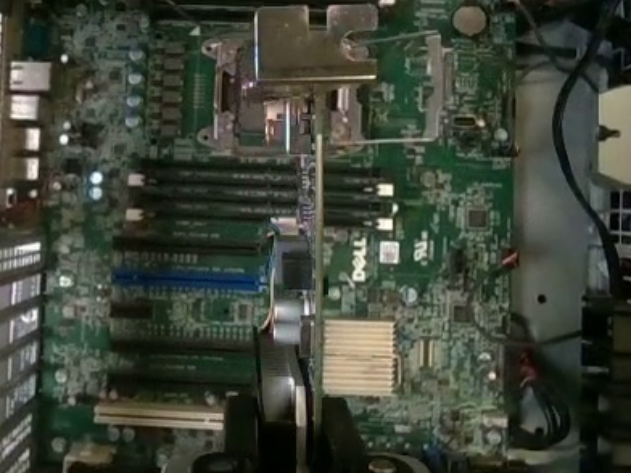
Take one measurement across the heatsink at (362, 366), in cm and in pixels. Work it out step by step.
True size ≈ 4.5 cm
Edges: (362, 320), (362, 396)
Size in the image = 396 − 320 = 76 px
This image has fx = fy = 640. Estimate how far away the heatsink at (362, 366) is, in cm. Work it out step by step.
Depth = focal length × true size / size in the image = 640 × 4.5 / 76 = 37.9 cm
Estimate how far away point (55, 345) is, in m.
0.392
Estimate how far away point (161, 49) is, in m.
0.398
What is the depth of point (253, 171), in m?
0.392
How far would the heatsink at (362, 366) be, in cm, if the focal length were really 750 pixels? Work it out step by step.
Depth = focal length × true size / size in the image = 750 × 4.5 / 76 = 44.4 cm
